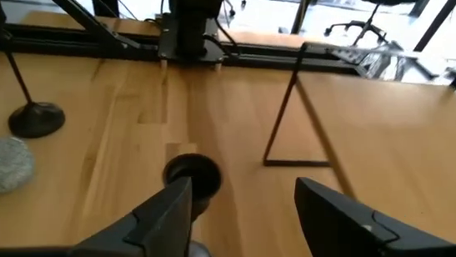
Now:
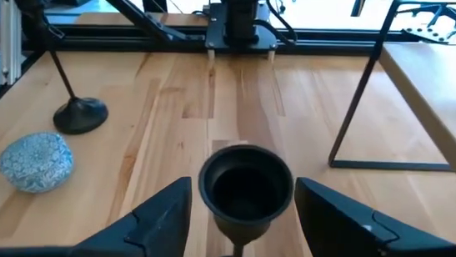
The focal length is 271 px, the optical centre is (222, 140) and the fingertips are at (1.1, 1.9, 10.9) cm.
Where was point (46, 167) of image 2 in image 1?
[9, 170]
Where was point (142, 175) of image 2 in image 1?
[102, 176]
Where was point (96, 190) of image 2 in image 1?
[58, 190]
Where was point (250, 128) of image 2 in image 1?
[198, 133]
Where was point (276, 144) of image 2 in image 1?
[219, 147]
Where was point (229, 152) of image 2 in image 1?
[184, 159]
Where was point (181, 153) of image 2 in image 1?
[137, 155]
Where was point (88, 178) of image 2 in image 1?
[49, 179]
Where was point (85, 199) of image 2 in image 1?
[47, 198]
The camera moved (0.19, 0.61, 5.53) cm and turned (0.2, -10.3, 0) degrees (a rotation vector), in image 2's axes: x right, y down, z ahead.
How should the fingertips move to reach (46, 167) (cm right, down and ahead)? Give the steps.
In image 1: (9, 170)
Lens distortion: small
Without the rotation = (9, 170) rotated by (-0.2, 10.3, 0) degrees = (79, 168)
Parallax in x = 79 − 46 = 33 px
Pixels from centre = 79 − 222 = -143 px
Depth = (focal length × move right − pixels from centre × move ahead) ÷ parallax = (271 × 0.19 − (-143) × 5.53) ÷ 33 = (51.49 − (-790.79)) ÷ 33 = 842.28 ÷ 33 = 25.5 cm
Right of the camera ≈ -16.8 cm
Down from the camera ≈ 2.5 cm
From the fingertips = (right, down, depth) − fingertips = (-16.8, 2.5, 25.5) − (1.1, 1.9, 10.9) = (-17.9, 0.6, 14.6) cm
Between the fingers? no
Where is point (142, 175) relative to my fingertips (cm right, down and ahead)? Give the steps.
In image 1: (102, 176)
Lens distortion: small
Without the rotation = (102, 176) rotated by (-0.2, 10.3, 0) degrees = (156, 175)
Parallax in x = 156 − 142 = 14 px
Pixels from centre = 156 − 222 = -66 px
Depth = (focal length × move right − pixels from centre × move ahead) ÷ parallax = (271 × 0.19 − (-66) × 5.53) ÷ 14 = (51.49 − (-364.98)) ÷ 14 = 416.47 ÷ 14 = 29.7 cm
Right of the camera = (x − centre x) × depth ÷ focal length = (142 − 222) × 29.7 ÷ 271 = -8.8 cm
Down from the camera = (y − centre y) × depth ÷ focal length = (175 − 140) × 29.7 ÷ 271 = 3.8 cm
From the fingertips = (right, down, depth) − fingertips = (-8.8, 3.8, 29.7) − (1.1, 1.9, 10.9) = (-9.9, 1.9, 18.8) cm
Between the fingers? no
